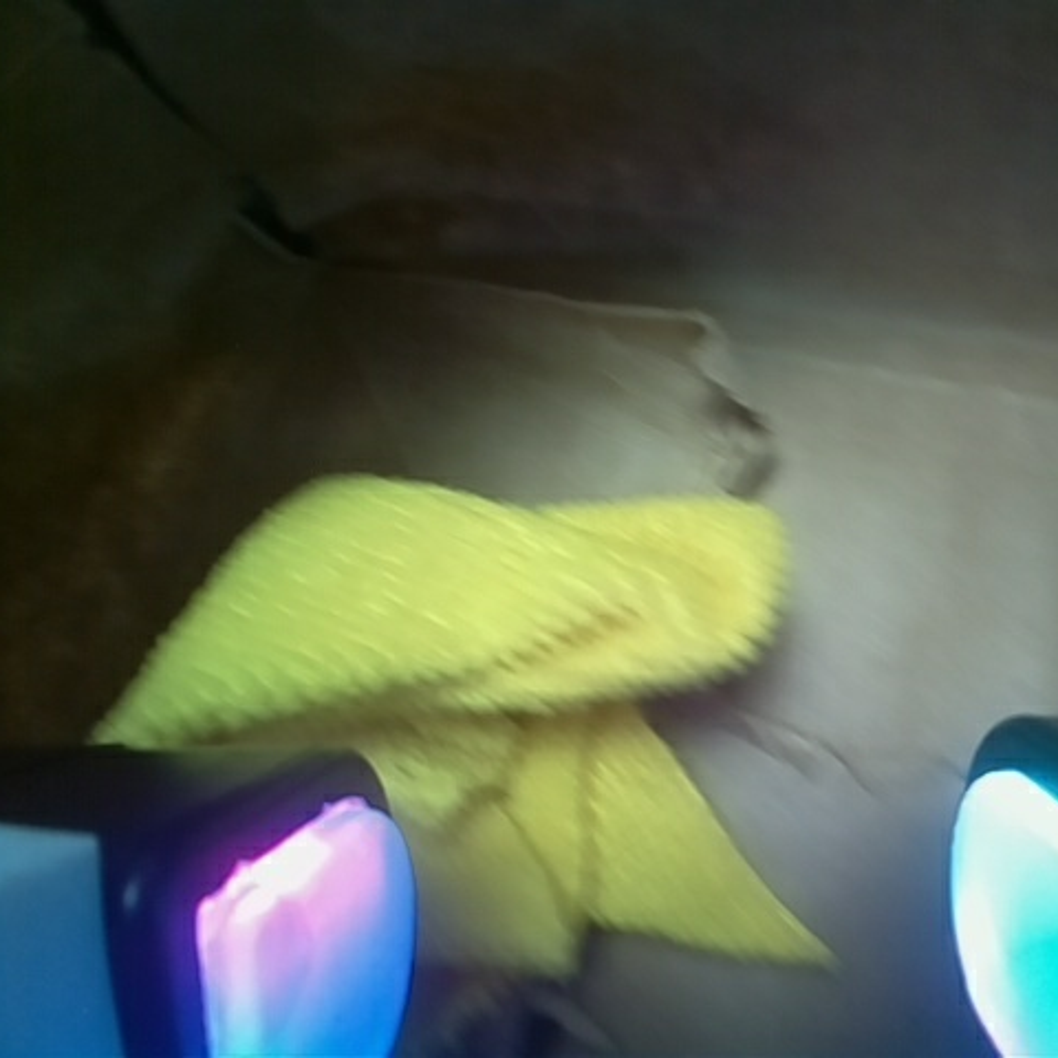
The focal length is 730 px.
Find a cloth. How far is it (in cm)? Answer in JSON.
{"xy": [472, 640], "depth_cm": 7.8}
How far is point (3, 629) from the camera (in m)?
0.107
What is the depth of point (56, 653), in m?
0.112
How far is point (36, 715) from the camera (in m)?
0.111
